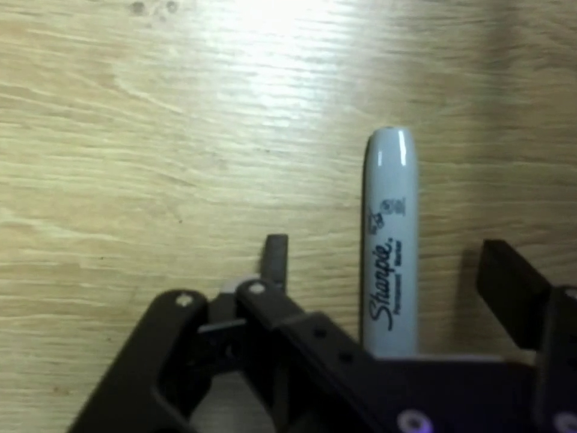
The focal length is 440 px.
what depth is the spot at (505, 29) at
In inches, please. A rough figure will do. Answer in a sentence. The spot at (505, 29) appears at a camera distance of 7 in.
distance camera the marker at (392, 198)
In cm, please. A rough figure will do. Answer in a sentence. The marker at (392, 198) appears at a camera distance of 16 cm.
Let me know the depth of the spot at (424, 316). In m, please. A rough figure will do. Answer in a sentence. The distance from the camera to the spot at (424, 316) is 0.18 m.
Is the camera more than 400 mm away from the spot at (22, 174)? no
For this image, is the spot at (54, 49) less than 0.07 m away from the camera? no
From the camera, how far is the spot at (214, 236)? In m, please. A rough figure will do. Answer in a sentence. Along the camera's viewing axis, the spot at (214, 236) is 0.17 m out.
